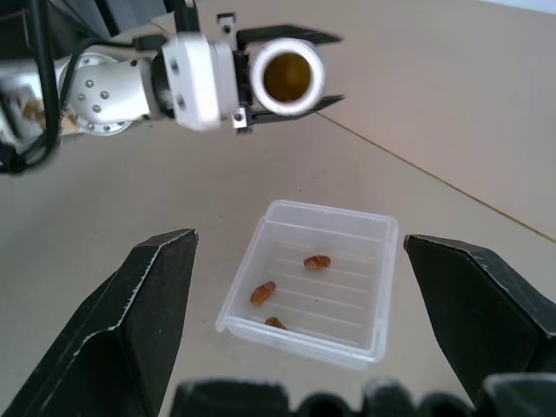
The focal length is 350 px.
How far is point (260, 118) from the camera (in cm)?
24.2
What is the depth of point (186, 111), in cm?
21.4
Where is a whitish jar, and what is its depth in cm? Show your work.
Location: (287, 76)
Opposite edges: (287, 38), (287, 115)
Size in the image = 115 - 38 = 77 px
Actual size ≈ 4.4 cm
Depth = focal length × actual size / size in the image = 350 × 4.4 / 77 = 20.0 cm
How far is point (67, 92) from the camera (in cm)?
22.3
